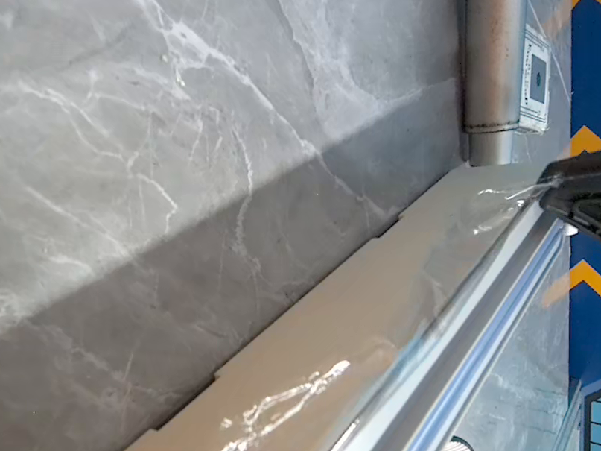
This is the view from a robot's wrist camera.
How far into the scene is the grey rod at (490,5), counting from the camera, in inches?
It's 13.1 in away.

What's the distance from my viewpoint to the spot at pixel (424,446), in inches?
Roughly 6.1 in.

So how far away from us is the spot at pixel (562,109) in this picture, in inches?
Estimated at 23.0 in.

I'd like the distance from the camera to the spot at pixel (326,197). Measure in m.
It's about 0.231 m away.

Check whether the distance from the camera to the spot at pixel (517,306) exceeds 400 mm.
no

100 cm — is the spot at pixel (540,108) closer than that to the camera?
yes

